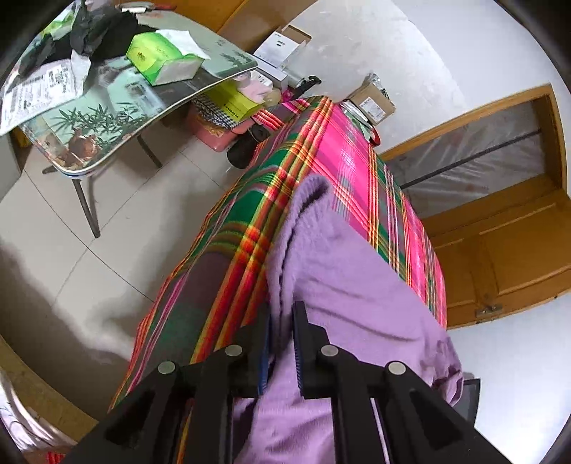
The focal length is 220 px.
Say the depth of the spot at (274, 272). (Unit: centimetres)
12.9 cm
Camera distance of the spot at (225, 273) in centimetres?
13.0 cm
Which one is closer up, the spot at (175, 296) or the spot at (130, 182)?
the spot at (175, 296)
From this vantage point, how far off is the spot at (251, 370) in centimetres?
7.0 cm
